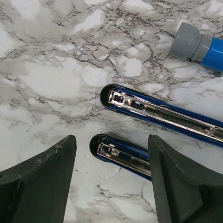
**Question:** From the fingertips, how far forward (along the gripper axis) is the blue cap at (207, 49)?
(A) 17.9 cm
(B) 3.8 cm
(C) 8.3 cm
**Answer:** C

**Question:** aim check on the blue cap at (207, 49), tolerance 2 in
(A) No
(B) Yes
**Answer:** A

